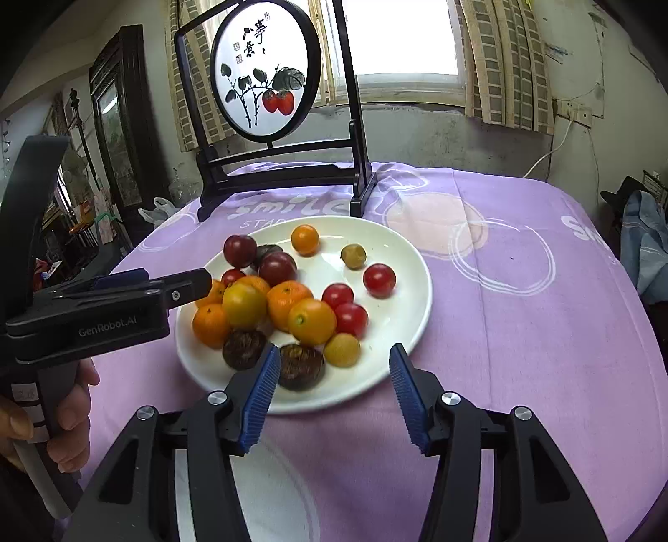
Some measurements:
Input: How far are pixel (214, 144) and pixel (455, 342) from each other?
A) 210.0 centimeters
B) 465.6 centimeters
C) 141.1 centimeters
D) 312.7 centimeters
Output: C) 141.1 centimeters
Input: Could you work out the distance between pixel (218, 266) and pixel (223, 331)?
A) 18.3 centimeters
B) 11.4 centimeters
Output: B) 11.4 centimeters
Input: Check which of pixel (178, 160) and pixel (393, 305) is farther from the camera.
A) pixel (178, 160)
B) pixel (393, 305)
Output: A) pixel (178, 160)
Input: Identify whichever of pixel (406, 328) and pixel (214, 144) lies farther from the camera.
A) pixel (214, 144)
B) pixel (406, 328)
Output: A) pixel (214, 144)
Input: Which is at less depth: pixel (218, 266) or pixel (223, 331)?
A) pixel (223, 331)
B) pixel (218, 266)
Output: A) pixel (223, 331)
Input: What's the distance to pixel (455, 342) from the camera position?
A) 6.2 centimeters
B) 3.4 centimeters
C) 11.2 centimeters
D) 20.3 centimeters
Output: D) 20.3 centimeters
